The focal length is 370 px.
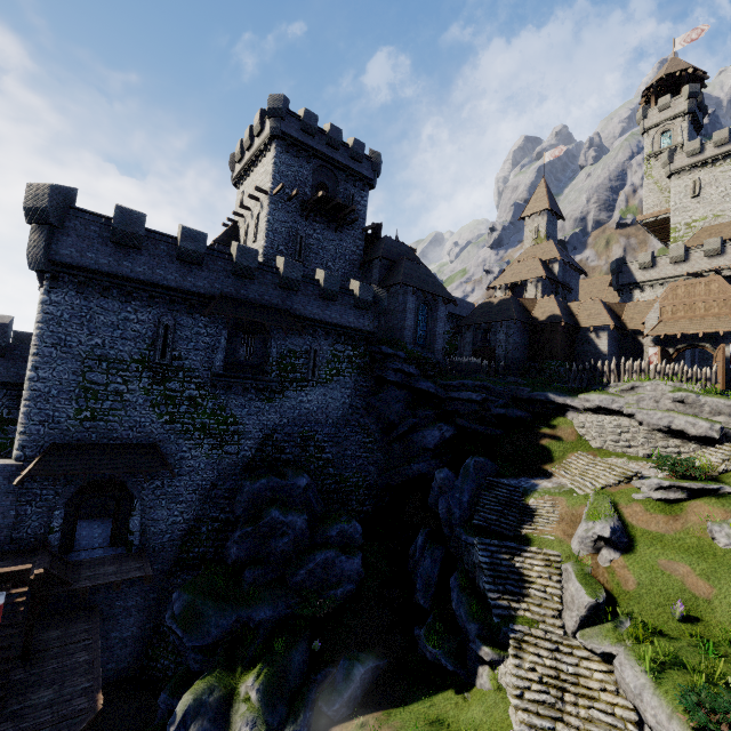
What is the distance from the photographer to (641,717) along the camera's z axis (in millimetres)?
11977

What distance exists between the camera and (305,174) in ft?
104

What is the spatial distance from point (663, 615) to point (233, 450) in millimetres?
21610

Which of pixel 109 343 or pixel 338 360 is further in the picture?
pixel 338 360

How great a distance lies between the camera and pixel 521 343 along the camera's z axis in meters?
36.1

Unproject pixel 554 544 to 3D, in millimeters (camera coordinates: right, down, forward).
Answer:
(9536, 9017, 18438)

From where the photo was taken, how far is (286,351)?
24.4 m

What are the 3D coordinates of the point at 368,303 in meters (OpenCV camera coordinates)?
(0.22, -4.69, 27.55)

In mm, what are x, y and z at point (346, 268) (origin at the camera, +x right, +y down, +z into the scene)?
(-1763, -9028, 34188)

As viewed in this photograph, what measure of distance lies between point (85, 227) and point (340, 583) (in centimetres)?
2235

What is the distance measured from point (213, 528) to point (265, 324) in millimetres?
12124

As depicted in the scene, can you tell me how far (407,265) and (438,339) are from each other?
716cm

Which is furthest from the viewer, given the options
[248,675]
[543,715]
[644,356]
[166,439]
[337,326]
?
[644,356]

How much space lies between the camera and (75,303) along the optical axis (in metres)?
17.8

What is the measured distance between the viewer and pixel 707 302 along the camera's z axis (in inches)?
1131

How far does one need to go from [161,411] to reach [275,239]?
16774 mm

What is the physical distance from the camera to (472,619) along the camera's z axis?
629 inches

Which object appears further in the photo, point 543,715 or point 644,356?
point 644,356

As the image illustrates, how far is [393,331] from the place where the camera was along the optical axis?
101 ft

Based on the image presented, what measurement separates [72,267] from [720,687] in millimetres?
28237

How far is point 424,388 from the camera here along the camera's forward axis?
29.1 m

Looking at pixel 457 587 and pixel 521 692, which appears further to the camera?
pixel 457 587

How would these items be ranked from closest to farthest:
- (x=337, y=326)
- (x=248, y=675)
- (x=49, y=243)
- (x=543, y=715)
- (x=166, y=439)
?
(x=543, y=715) < (x=248, y=675) < (x=49, y=243) < (x=166, y=439) < (x=337, y=326)
